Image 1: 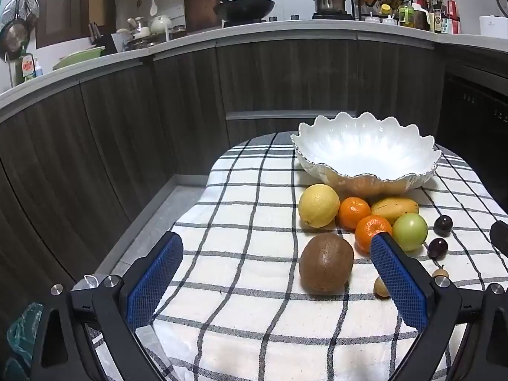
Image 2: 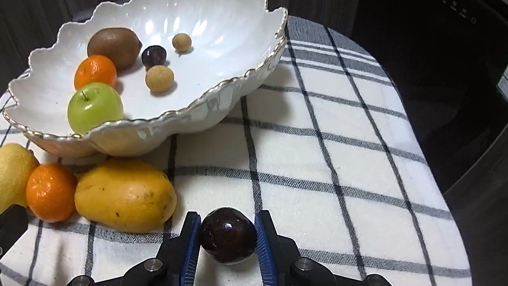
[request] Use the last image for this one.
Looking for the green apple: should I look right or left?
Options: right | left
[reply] left
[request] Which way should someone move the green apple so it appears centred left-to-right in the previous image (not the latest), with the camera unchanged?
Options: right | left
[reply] left
